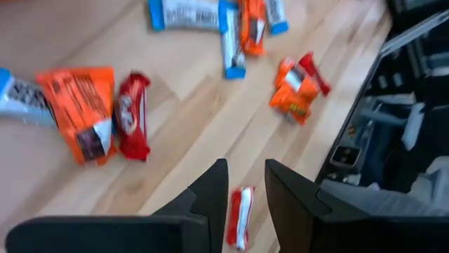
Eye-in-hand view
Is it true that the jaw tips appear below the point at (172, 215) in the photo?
no
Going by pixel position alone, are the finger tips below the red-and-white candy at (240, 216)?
no
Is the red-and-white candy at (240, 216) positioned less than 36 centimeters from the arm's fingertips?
yes
